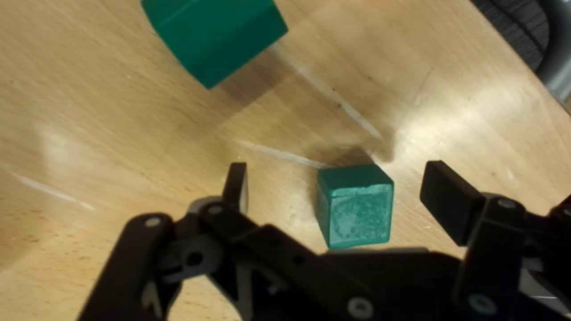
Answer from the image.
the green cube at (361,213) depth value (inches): 6.5
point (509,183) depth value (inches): 7.4
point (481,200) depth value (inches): 4.9
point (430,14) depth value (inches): 6.1
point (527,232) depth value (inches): 4.4
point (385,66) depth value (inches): 6.3
